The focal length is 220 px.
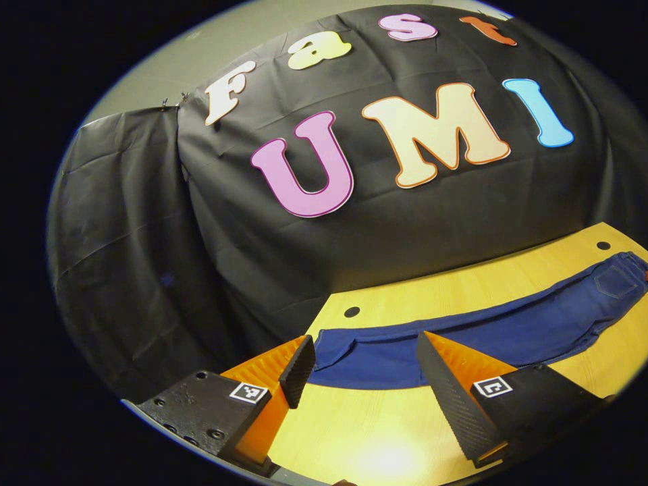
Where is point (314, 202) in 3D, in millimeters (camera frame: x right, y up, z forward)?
(-31, 131, 617)

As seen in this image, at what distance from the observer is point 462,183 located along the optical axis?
43.7cm

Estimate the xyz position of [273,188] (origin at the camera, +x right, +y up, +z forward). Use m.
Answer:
(-0.162, 0.188, 0.637)

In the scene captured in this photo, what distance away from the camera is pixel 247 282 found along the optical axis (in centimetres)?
91.7

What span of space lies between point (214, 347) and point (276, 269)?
0.55 m

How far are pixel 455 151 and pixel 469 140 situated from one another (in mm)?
54

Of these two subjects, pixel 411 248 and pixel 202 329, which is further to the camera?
pixel 202 329

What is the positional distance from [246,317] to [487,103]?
1328 millimetres

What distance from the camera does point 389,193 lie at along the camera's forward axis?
0.53m

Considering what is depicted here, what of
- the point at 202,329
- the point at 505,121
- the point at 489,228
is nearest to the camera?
the point at 505,121

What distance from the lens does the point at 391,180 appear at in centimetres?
50.8

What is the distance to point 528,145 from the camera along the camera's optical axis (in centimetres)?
30.1

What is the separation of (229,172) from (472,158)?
2.416ft

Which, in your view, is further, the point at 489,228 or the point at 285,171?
the point at 285,171

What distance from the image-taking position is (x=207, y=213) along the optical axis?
0.80 metres

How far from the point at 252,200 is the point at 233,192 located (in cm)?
9.1

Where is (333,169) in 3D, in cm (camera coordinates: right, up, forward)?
(2.0, 22.1, 54.6)

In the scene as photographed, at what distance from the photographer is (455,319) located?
1.268 feet

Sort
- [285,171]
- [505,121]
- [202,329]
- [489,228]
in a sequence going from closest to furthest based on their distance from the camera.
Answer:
1. [505,121]
2. [489,228]
3. [285,171]
4. [202,329]

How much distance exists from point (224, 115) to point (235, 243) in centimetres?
56.1

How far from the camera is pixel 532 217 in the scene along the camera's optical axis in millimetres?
384

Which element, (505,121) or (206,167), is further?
(206,167)

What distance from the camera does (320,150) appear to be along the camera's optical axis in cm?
53.0
